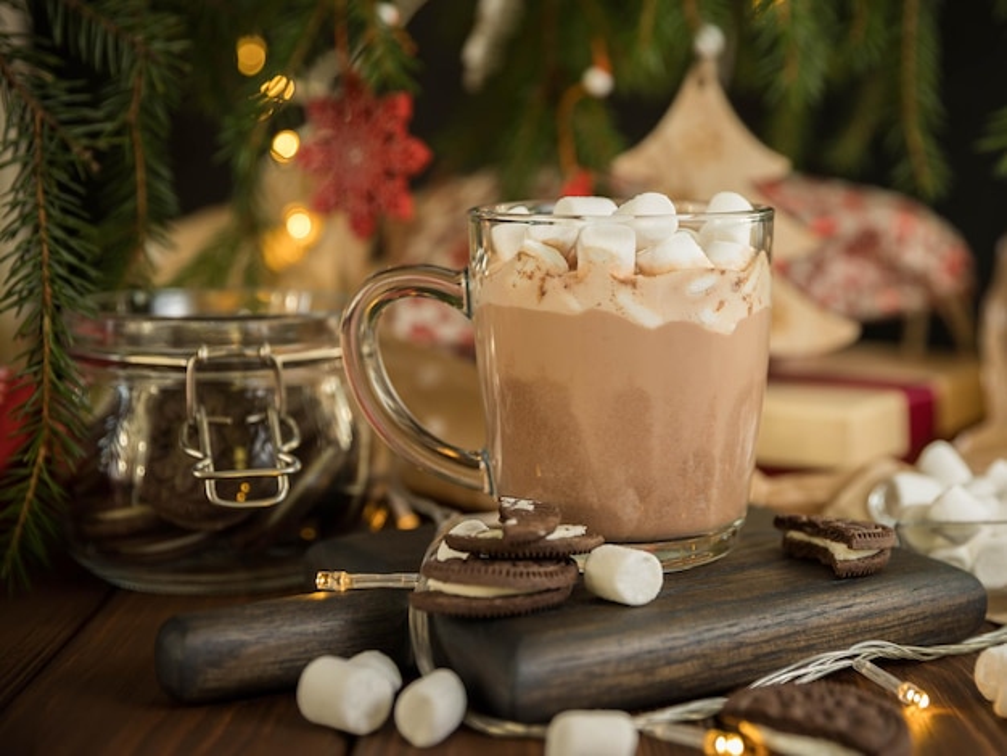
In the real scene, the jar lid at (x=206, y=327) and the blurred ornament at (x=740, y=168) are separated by 301 mm, point to point.
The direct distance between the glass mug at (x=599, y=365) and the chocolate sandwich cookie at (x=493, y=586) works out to 76 mm.
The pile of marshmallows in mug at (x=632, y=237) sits 529 mm from the camera.
